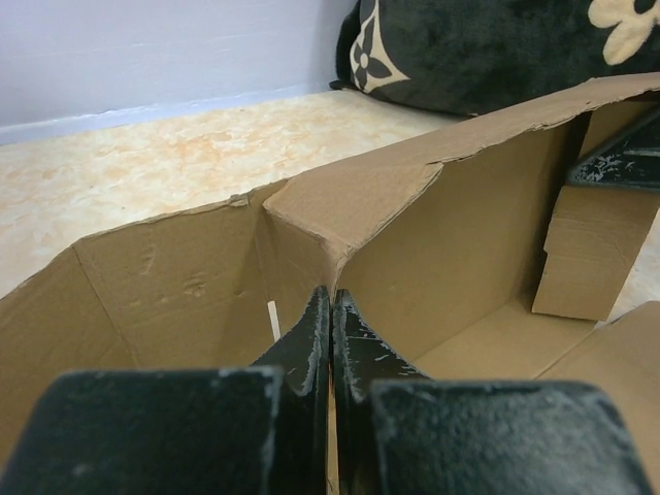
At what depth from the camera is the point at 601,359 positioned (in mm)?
315

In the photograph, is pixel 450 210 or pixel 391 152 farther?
pixel 450 210

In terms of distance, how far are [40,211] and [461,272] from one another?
1.356 feet

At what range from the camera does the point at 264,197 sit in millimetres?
173

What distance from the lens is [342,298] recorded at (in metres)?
0.134

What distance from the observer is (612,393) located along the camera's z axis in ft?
0.968

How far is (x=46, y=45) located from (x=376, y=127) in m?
0.426

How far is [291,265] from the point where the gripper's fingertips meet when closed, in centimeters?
3.0

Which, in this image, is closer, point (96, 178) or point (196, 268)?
point (196, 268)

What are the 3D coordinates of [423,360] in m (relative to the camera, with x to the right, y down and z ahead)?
(0.067, 0.085, 0.304)

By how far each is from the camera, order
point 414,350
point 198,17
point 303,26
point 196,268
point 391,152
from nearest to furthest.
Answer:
point 196,268
point 391,152
point 414,350
point 198,17
point 303,26

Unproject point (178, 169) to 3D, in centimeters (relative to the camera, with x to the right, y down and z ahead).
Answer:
(-18.5, -9.3, 47.5)

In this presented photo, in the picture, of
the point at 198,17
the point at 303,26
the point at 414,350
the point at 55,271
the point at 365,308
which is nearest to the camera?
the point at 55,271

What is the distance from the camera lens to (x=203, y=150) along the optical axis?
1.670 feet

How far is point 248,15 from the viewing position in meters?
0.564

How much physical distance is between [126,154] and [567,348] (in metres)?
0.516

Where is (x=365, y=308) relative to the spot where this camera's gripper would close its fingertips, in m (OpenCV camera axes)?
(0.017, 0.017, 0.088)

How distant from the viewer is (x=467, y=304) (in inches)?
12.24

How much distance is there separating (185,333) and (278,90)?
1.795 feet

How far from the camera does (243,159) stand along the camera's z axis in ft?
1.633

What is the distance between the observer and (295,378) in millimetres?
73

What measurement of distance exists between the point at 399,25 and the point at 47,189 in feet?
1.520

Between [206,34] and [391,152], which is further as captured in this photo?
[206,34]

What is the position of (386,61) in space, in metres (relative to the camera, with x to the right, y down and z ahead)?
(0.071, -0.260, 0.558)

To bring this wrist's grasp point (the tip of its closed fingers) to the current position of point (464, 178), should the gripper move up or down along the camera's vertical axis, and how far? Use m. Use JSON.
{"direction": "up", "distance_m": 0.060}

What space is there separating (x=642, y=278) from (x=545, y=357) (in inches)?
6.33

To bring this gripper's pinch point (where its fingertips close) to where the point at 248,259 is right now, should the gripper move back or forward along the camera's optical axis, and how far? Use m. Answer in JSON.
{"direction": "forward", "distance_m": 0.032}
